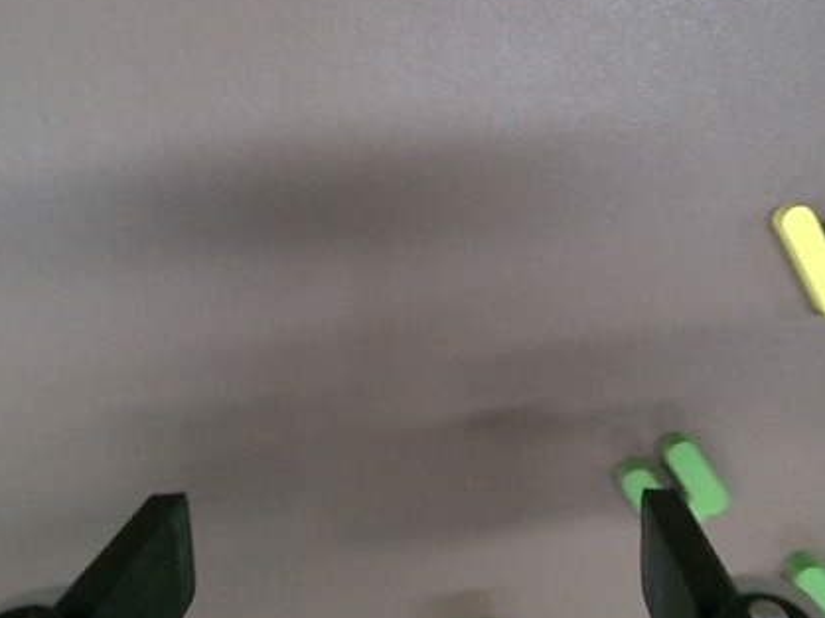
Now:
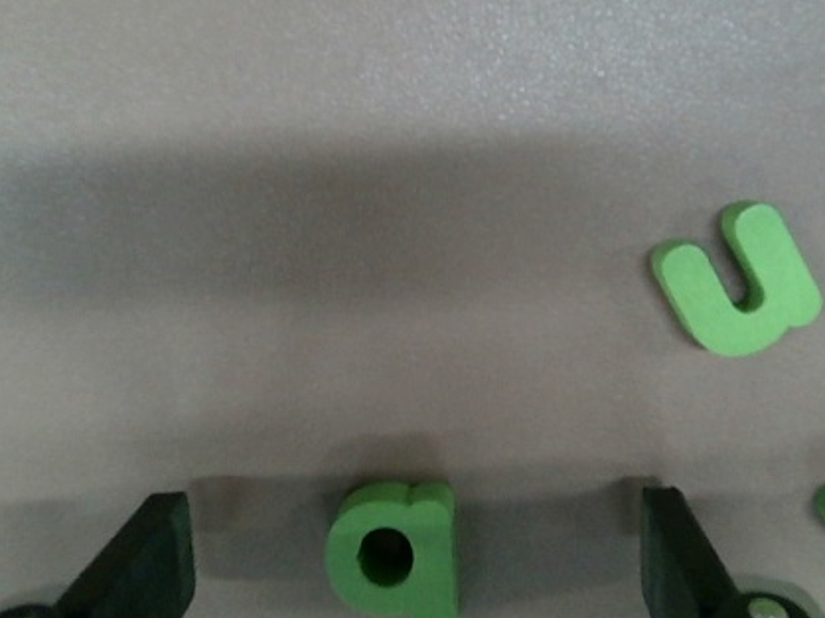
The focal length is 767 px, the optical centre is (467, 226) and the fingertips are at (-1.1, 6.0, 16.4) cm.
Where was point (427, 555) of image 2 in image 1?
out of view
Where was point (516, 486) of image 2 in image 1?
out of view
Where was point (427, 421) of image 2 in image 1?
[478, 582]
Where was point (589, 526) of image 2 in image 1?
out of view
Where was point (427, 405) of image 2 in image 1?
[474, 567]
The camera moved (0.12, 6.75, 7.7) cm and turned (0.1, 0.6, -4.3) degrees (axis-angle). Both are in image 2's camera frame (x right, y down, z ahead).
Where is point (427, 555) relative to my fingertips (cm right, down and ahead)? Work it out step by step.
Match in image 1: out of view, so can't triangulate
Depth ~ 13.9 cm
Right of the camera = (x - centre x) * depth / focal length = (427 - 467) * 13.9 / 767 = -0.7 cm
Down from the camera = (y - centre y) * depth / focal length = (555 - 226) * 13.9 / 767 = 6.0 cm
Offset = (right, down, depth) - fingertips = (-0.7, 6.0, 13.9) - (-1.1, 6.0, 16.4) = (0.4, 0.0, -2.5) cm
Is that point where the fingertips would close? yes
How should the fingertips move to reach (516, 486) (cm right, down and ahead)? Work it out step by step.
Match in image 1: out of view, so can't triangulate
Depth ~ 14.7 cm
Right of the camera = (x - centre x) * depth / focal length = (516 - 467) * 14.7 / 767 = 0.9 cm
Down from the camera = (y - centre y) * depth / focal length = (486 - 226) * 14.7 / 767 = 5.0 cm
Offset = (right, down, depth) - fingertips = (0.9, 5.0, 14.7) - (-1.1, 6.0, 16.4) = (2.0, -1.0, -1.7) cm
Is that point where the fingertips would close? maybe
